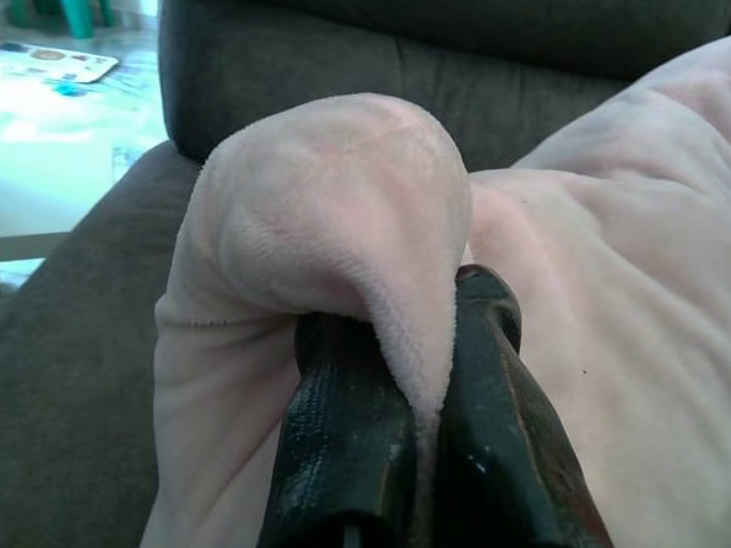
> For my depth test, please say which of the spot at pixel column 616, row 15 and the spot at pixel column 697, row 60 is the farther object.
The spot at pixel column 616, row 15.
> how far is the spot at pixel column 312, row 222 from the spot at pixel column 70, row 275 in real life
Around 42.3 cm.
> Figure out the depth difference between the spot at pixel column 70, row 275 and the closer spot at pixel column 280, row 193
Around 34.6 cm.
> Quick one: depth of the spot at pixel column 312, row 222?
Around 6.1 cm.
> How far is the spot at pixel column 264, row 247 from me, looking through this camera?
Around 6.4 cm.
